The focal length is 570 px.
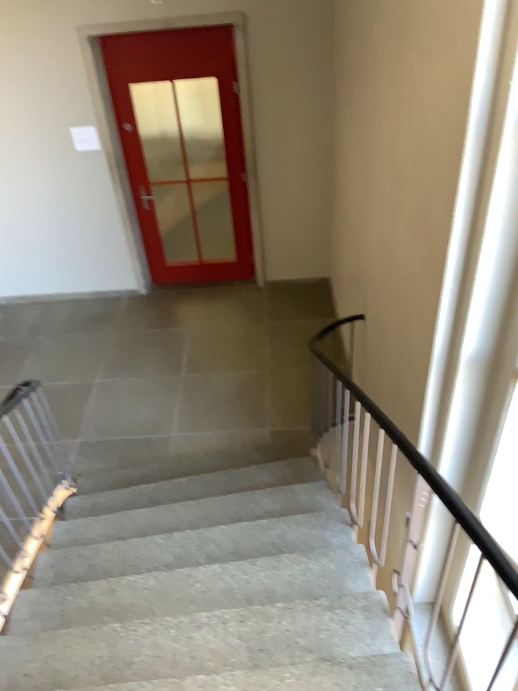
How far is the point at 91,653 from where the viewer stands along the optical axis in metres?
2.25

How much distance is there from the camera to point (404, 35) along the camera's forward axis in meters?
2.29

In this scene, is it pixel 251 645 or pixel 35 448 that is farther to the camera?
pixel 35 448

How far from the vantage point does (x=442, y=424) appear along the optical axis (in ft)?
7.81

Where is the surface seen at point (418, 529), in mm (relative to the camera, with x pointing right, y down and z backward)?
(750, 893, -2689)

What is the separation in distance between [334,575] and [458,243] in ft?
4.99

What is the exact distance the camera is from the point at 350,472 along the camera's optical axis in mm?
2887

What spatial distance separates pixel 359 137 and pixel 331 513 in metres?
2.31

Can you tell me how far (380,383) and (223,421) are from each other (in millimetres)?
1522

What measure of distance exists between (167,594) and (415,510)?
3.89ft

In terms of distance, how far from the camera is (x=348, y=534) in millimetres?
2859

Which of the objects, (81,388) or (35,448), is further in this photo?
(81,388)

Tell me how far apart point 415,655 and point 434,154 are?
179cm

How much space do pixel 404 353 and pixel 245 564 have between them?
4.13 ft

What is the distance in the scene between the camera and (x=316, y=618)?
2295mm

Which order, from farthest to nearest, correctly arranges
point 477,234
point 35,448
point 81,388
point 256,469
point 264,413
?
point 81,388 → point 264,413 → point 256,469 → point 35,448 → point 477,234

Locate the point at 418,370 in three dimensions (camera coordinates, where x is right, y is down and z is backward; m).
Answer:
(0.66, 0.13, -2.37)

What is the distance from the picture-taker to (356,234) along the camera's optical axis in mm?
4047

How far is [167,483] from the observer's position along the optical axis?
3816mm

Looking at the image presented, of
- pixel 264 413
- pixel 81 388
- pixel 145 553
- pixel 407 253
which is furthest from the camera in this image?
pixel 81 388

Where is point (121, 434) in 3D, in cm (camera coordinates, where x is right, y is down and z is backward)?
(-105, 74, -442)

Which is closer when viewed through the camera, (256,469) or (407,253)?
(407,253)

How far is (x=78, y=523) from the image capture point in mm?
3355
